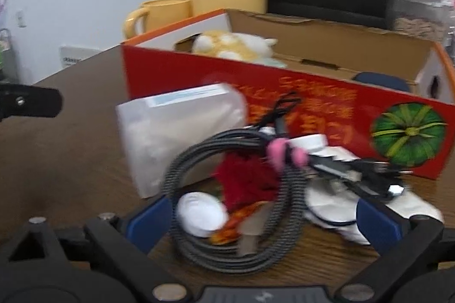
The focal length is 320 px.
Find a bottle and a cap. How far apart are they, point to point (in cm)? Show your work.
Bottle: pixel (178, 131), depth ≈ 20.0 cm
Cap: pixel (202, 213), depth ≈ 18.6 cm
Offset in the image plane ≈ 5.2 cm
Depth offset = 20.0 − 18.6 = 1.4 cm
Distance = √(offset in the image plane² + depth offset²) = √(5.2² + 1.4²) = 5.4 cm
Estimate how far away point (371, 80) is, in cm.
33.9
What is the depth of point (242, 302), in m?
0.05
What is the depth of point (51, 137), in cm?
27.5
